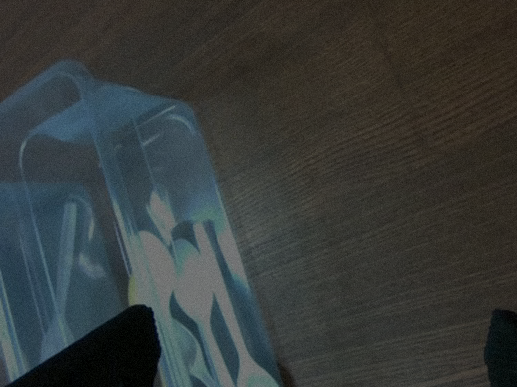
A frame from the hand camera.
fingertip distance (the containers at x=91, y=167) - 342 mm
